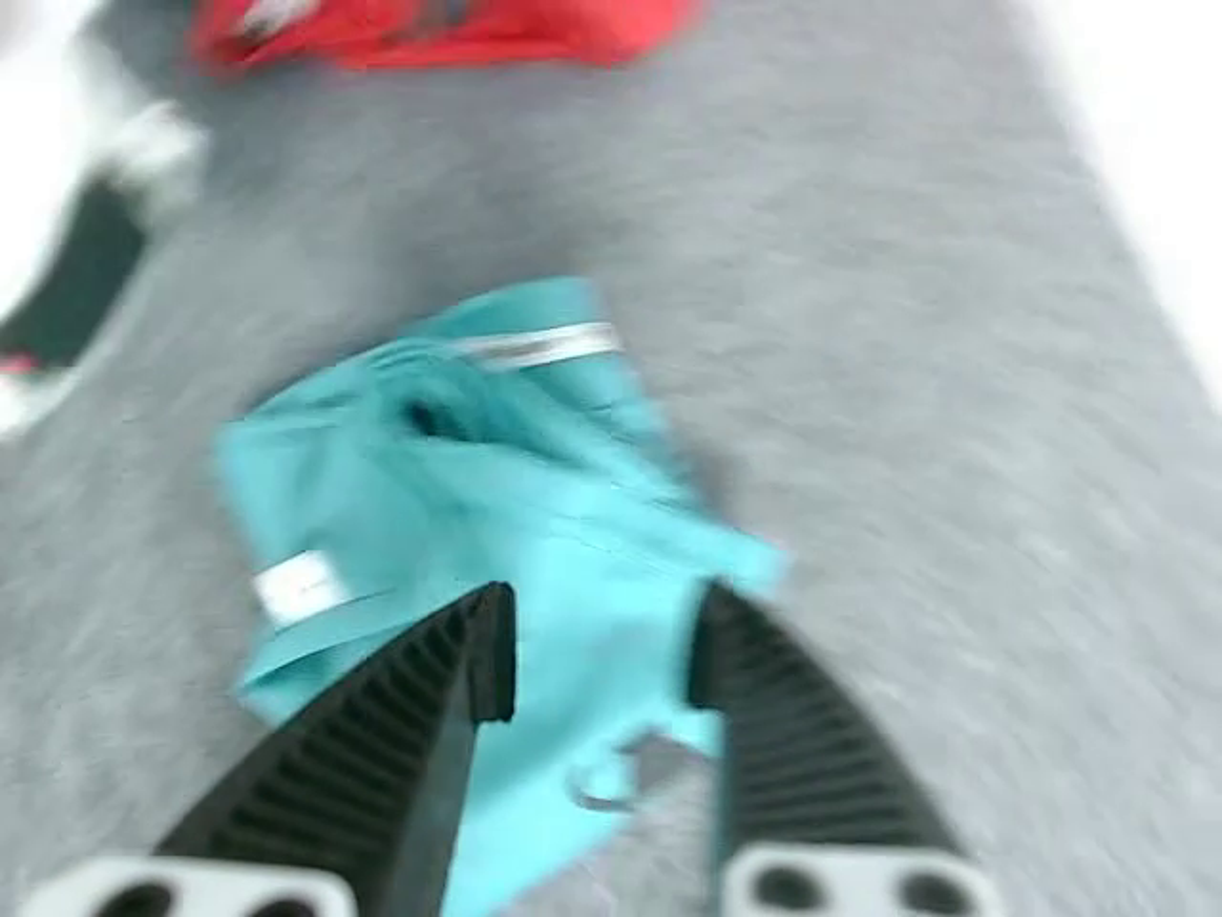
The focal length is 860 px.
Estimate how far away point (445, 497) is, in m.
0.255
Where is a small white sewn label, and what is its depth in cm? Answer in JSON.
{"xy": [296, 583], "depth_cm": 25.2}
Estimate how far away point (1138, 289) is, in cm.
40.1
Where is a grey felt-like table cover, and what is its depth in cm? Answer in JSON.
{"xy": [919, 381], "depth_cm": 35.9}
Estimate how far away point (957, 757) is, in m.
0.315
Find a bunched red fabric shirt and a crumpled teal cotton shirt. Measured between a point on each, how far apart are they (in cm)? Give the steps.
Bunched red fabric shirt: pixel (438, 29), depth ≈ 32.6 cm
Crumpled teal cotton shirt: pixel (478, 438), depth ≈ 26.5 cm
Gap in the image plane ≈ 15.5 cm
Depth gap = 32.6 - 26.5 = 6.1 cm
Total distance = √(gap in the image plane² + depth gap²) = √(15.5² + 6.1²) = 16.7 cm
